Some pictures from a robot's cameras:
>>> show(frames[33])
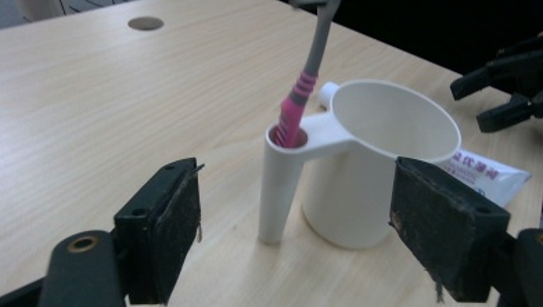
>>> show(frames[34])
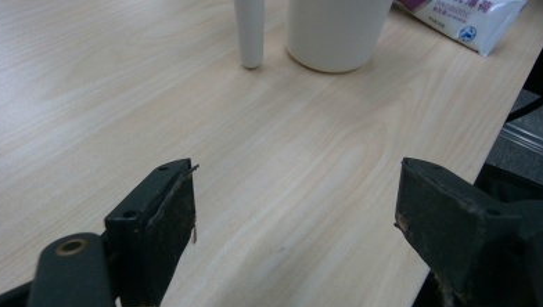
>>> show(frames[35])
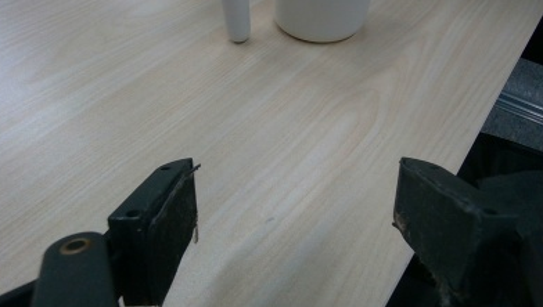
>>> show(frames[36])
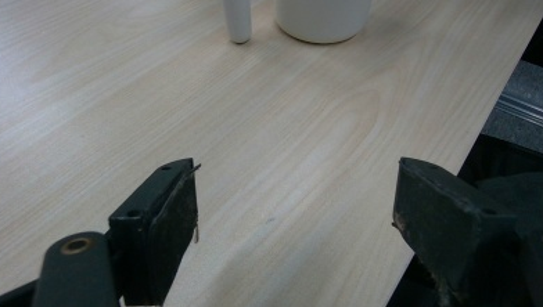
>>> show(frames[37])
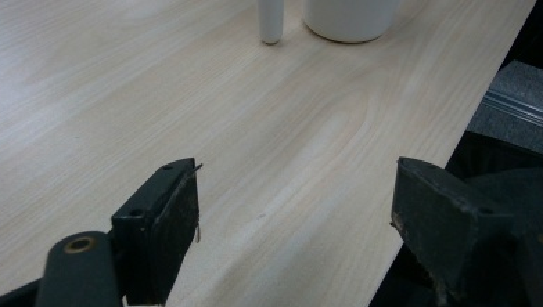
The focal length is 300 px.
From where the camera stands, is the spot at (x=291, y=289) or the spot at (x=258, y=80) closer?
the spot at (x=291, y=289)

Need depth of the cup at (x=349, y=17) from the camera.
20.9 cm

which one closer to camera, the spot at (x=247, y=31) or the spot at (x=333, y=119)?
the spot at (x=333, y=119)

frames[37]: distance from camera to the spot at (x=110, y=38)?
23.2 cm

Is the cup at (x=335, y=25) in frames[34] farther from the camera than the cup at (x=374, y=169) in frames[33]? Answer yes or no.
yes

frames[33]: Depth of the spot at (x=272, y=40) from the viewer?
45.0 cm

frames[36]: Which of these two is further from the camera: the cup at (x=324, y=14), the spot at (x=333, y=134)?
the cup at (x=324, y=14)

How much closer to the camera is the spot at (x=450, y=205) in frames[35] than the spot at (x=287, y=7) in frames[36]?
13.3 cm

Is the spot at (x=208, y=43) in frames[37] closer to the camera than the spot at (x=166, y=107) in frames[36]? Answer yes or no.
no

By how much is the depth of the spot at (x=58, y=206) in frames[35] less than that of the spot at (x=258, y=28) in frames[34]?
5.4 cm

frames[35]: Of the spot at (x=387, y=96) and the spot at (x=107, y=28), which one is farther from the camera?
the spot at (x=107, y=28)

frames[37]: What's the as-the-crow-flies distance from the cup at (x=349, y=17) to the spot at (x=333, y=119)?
8.2 cm

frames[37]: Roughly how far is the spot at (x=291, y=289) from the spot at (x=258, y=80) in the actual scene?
13.2 cm

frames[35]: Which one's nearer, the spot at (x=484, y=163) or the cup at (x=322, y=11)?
the cup at (x=322, y=11)

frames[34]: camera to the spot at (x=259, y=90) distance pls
21.3 cm

